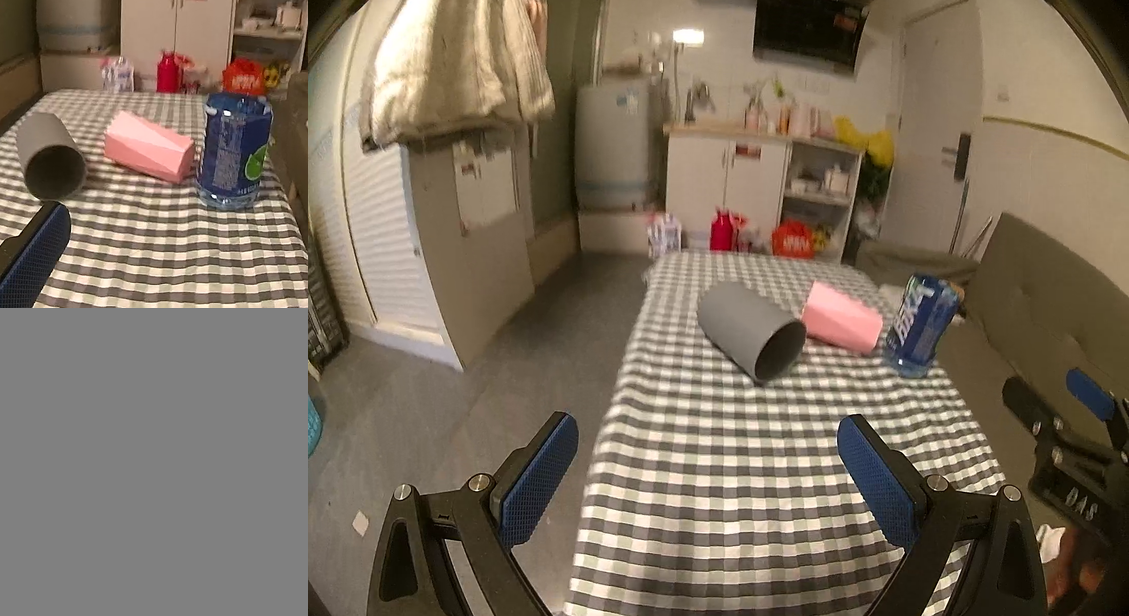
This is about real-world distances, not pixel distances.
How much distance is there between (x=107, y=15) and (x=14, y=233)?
71.23 inches

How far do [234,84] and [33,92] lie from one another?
1316 millimetres

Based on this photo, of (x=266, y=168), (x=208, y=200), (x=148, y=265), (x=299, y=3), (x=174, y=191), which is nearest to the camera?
(x=148, y=265)

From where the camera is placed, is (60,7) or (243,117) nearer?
(243,117)

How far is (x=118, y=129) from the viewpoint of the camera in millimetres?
360

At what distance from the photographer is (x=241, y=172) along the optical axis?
0.294 m

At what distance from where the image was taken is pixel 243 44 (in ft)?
6.383

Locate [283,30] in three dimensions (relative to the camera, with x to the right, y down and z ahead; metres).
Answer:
(0.833, -0.805, 1.807)

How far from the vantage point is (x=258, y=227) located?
0.974 feet

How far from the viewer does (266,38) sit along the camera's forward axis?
1901 millimetres

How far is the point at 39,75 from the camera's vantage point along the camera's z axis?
203.5 centimetres

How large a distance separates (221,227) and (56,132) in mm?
199

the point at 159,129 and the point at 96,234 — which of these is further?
the point at 159,129

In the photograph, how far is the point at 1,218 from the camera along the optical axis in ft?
1.005

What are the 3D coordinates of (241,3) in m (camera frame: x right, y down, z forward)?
(0.558, -0.984, 1.821)

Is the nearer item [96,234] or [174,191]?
[96,234]

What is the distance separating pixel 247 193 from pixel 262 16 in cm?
193.8

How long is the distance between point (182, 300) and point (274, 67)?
2.031 metres

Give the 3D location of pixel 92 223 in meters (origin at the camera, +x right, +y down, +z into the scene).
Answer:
(-0.063, 0.070, 0.308)

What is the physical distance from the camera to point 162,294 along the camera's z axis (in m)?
0.235

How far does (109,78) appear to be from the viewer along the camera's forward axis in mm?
1887

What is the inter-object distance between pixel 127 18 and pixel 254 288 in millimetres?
1885

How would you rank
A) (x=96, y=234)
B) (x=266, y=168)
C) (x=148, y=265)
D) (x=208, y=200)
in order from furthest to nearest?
(x=266, y=168)
(x=208, y=200)
(x=96, y=234)
(x=148, y=265)
